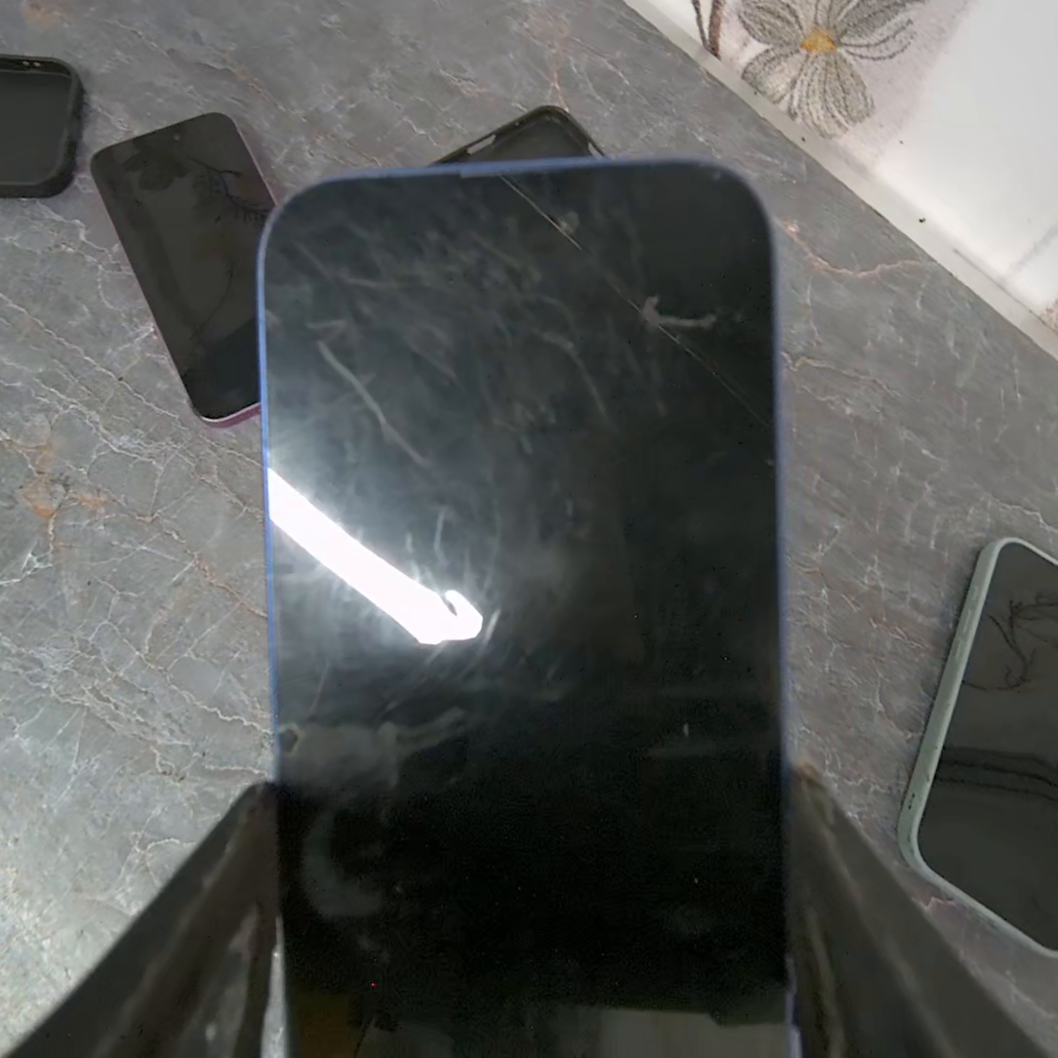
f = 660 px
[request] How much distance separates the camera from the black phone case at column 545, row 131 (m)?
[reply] Around 0.366 metres.
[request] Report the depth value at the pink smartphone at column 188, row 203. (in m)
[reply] Roughly 0.313 metres.
